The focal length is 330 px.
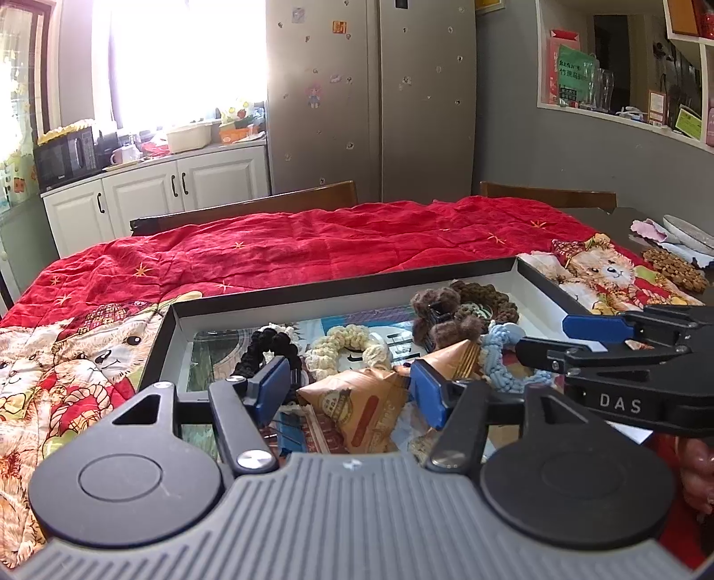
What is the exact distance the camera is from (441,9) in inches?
39.97

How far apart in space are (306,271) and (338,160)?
1.027 metres

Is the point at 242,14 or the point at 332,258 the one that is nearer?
the point at 332,258

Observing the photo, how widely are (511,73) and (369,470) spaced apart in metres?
1.534

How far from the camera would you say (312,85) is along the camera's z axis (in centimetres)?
108.8

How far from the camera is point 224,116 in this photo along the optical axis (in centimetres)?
155.5

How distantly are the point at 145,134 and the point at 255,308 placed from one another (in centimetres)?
187.9

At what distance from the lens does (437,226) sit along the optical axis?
1.534 ft

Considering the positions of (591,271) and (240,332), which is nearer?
(240,332)

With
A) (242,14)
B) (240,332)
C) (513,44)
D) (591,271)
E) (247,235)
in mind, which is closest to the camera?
(240,332)

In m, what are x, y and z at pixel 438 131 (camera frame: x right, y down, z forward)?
(0.367, -0.656, 1.295)

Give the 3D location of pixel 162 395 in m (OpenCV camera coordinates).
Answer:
(-0.057, 0.033, 0.083)

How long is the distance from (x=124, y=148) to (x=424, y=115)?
1.509 meters

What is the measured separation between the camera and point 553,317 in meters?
0.252

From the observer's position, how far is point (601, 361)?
0.123 metres

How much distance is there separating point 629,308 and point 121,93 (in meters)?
2.444

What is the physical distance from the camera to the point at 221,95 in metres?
1.648

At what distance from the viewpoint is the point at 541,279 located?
268 mm

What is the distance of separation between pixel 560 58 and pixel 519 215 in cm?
88.3

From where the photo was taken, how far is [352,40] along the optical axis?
1028mm

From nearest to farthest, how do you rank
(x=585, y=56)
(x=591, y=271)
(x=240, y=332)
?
(x=240, y=332), (x=591, y=271), (x=585, y=56)

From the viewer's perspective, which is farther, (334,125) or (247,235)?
(334,125)

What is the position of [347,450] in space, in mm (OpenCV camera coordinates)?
(-3, 88, 160)
